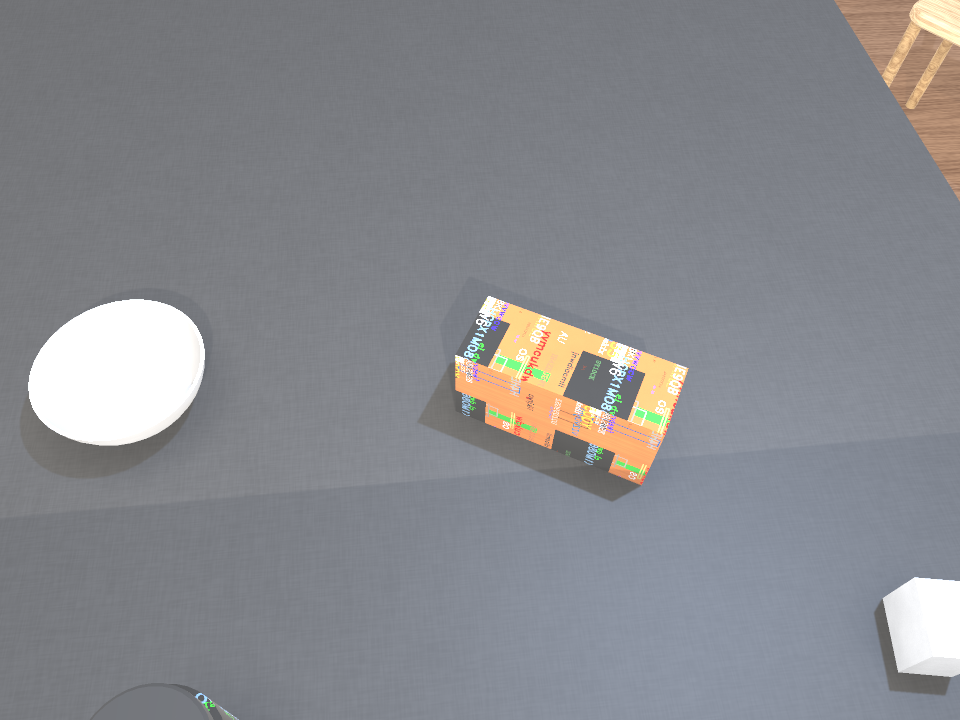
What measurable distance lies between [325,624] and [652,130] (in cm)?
62.5

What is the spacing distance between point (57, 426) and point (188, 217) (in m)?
0.268

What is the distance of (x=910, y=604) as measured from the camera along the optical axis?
0.542m

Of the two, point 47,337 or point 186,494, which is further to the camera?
point 47,337

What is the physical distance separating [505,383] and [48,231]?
50.1 cm

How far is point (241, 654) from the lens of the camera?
1.802 feet

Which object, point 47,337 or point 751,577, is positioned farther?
point 47,337

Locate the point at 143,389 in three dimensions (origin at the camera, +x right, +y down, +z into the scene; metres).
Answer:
(-0.288, 0.025, 0.663)

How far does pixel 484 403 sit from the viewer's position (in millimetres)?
630

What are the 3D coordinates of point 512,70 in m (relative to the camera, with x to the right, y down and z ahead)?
(0.039, -0.346, 0.924)

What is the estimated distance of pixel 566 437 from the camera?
618mm

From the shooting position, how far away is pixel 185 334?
66.1 cm

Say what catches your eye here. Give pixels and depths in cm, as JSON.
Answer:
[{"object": "block", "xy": [925, 626], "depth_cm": 52.2}, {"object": "bowl", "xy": [118, 373], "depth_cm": 67.1}]

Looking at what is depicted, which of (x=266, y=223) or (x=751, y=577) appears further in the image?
(x=266, y=223)

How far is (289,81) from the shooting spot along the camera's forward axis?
2.962 feet

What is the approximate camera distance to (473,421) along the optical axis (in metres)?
0.658

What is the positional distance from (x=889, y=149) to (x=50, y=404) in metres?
0.878

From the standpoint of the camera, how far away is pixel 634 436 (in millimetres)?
574
